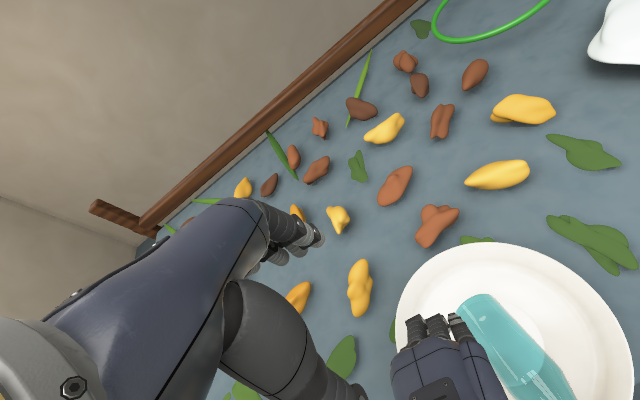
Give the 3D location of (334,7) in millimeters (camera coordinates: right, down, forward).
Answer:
(109, -1443, 2173)

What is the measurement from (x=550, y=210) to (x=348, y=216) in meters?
0.359

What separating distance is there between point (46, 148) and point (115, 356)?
308.4 centimetres

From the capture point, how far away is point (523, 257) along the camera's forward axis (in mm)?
412

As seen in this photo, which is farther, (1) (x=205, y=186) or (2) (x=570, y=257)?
(1) (x=205, y=186)

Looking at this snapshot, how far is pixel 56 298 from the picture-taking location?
2312 millimetres

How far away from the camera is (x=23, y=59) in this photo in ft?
6.168

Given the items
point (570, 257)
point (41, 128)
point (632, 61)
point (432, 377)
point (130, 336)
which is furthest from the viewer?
point (41, 128)

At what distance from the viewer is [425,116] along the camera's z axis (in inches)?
27.74

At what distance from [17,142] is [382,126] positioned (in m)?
2.863

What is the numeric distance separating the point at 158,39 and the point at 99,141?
3.231ft

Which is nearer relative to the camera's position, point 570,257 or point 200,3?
point 570,257

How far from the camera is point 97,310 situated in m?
0.067

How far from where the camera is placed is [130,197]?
9.081 feet

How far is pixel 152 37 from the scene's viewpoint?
199.0cm

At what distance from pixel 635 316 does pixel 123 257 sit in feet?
11.842

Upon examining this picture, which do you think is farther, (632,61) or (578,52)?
(578,52)

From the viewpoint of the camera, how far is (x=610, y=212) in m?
0.415

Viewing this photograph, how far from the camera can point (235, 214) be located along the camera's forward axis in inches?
4.71

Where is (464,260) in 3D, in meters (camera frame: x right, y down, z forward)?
(0.232, 0.097, 0.465)

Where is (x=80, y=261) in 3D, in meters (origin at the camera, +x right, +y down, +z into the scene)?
(-2.171, 0.558, 2.629)

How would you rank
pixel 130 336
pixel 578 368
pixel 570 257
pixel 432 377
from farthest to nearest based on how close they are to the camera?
pixel 570 257
pixel 578 368
pixel 432 377
pixel 130 336

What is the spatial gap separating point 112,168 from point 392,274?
280.4 centimetres
